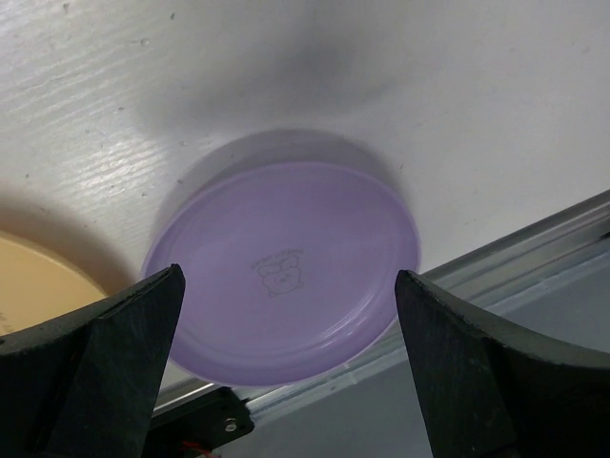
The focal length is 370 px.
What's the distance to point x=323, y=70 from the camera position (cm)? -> 21.4 cm
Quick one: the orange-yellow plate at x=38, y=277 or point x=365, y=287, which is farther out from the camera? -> point x=365, y=287
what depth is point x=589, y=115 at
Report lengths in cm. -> 28.2 cm
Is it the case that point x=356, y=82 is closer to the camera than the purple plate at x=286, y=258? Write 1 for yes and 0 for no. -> 1
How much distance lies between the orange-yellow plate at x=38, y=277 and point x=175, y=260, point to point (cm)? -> 8.1 cm
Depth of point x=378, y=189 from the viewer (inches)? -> 10.4 in
